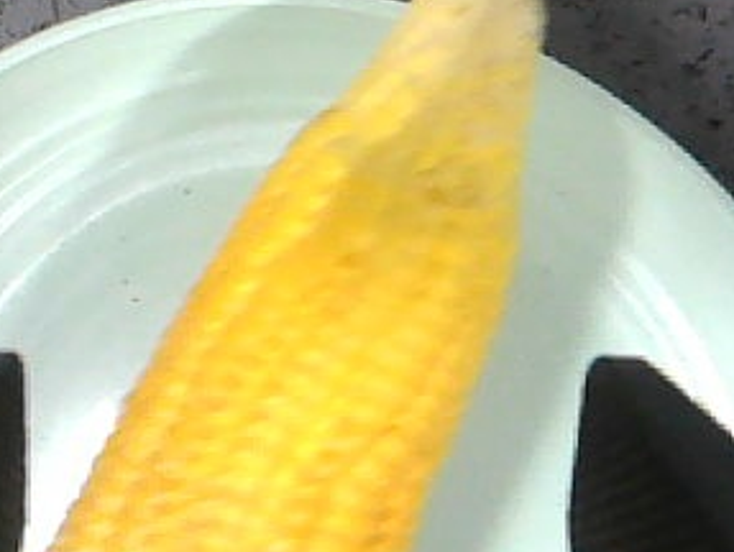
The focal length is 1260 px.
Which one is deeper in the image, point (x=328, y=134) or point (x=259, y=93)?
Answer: Of the two, point (x=259, y=93) and point (x=328, y=134), the farther is point (x=259, y=93).
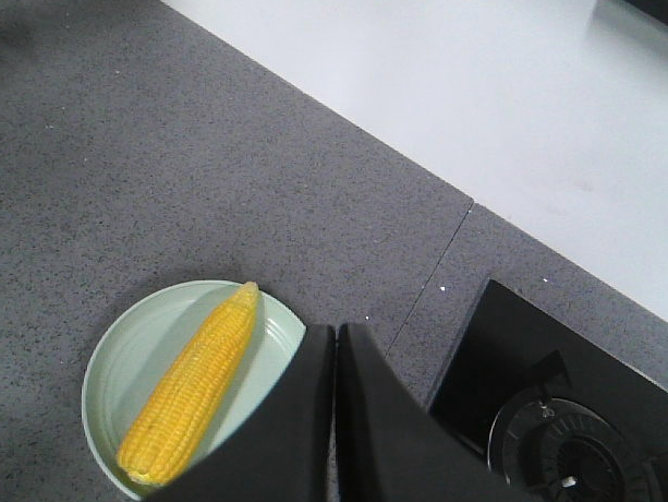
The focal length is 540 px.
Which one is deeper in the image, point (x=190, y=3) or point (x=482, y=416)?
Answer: Of the two, point (x=482, y=416) and point (x=190, y=3), the farther is point (x=190, y=3).
